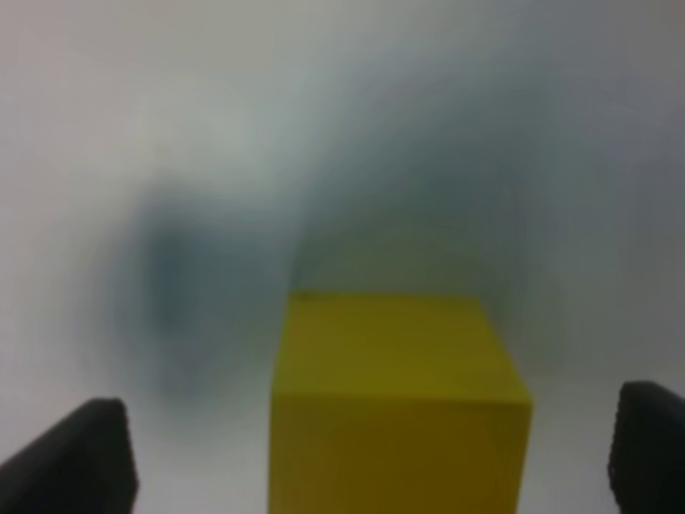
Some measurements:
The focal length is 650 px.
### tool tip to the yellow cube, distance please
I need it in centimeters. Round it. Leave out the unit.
2

